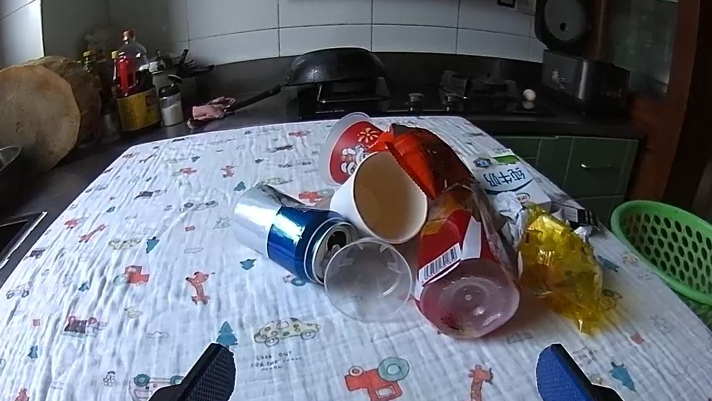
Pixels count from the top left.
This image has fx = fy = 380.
Rotate this image 180 degrees: would the silver-and-blue can at <299, 237> then appear lower than the red paper cup at <350, 140>? no
Zoomed in at the top of this image and scrolling down, which of the red paper cup at <350, 140> or the silver-and-blue can at <299, 237> comes into view first? the red paper cup
